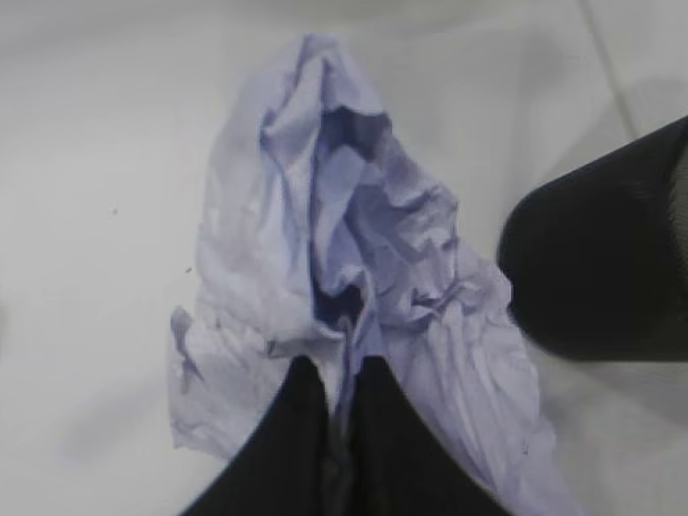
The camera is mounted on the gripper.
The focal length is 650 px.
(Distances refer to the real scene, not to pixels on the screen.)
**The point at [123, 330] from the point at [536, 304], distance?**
16 cm

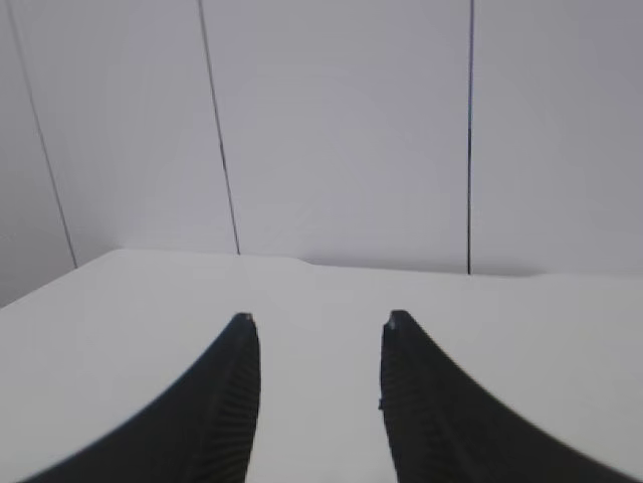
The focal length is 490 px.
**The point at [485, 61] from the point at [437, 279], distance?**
30 cm

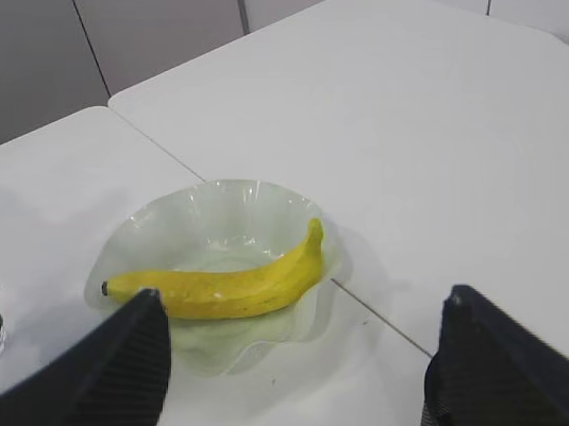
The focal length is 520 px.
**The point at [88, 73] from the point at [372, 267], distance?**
113 cm

